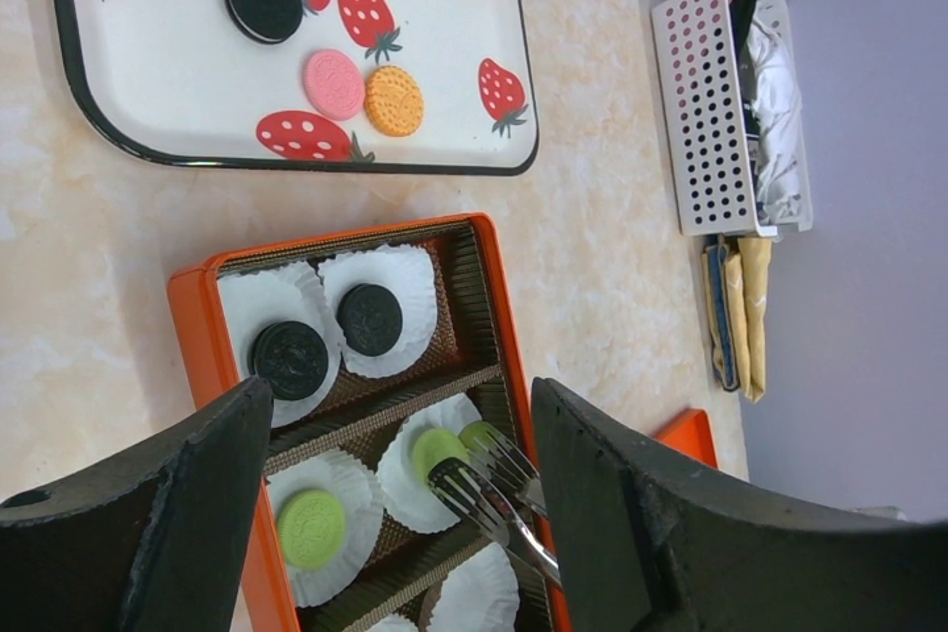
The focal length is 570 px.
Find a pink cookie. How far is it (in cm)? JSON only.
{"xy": [333, 84], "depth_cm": 36.5}
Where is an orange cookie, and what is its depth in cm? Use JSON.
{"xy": [395, 102], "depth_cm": 39.2}
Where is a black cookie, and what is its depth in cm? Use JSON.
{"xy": [290, 349], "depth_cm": 32.8}
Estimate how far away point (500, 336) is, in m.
0.390
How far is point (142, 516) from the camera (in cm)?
7.6
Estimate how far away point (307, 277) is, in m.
0.332
